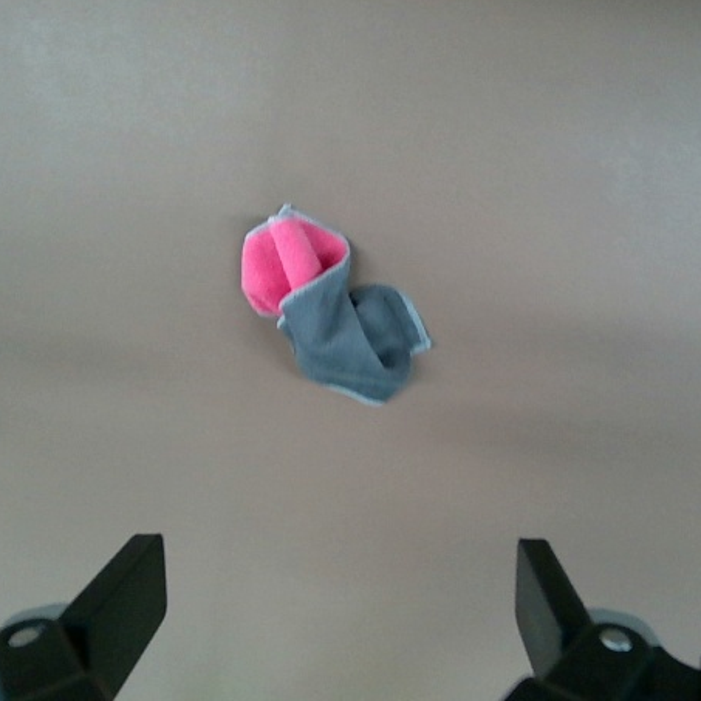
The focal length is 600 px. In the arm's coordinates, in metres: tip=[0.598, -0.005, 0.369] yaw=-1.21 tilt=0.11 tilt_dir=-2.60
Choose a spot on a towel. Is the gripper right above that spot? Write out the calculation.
Towel: at (356, 341)
Spot straight below the gripper: (360, 310)
Offset right in the picture ≈ -0.003 m
Offset up in the picture ≈ -0.019 m
Picture right, in the arm's axes = (cos(yaw), sin(yaw)) = (cos(-1.21), sin(-1.21)) = (0.353, -0.936)
Picture up, in the arm's axes = (-sin(yaw), cos(yaw)) = (0.936, 0.353)
Move = offset right × picture right + offset up × picture up = -0.003 × (0.353, -0.936) + (-0.019) × (0.936, 0.353) = (-0.019, -0.004) m
Target = tip + move = (0.598, -0.005) + (-0.019, -0.004) = (0.579, -0.009) m
Length of the move = √((-0.019)² + (-0.004)²) = 0.019 m
Lined up (within 0.02 m)? 0.019 < 0.02, so yes
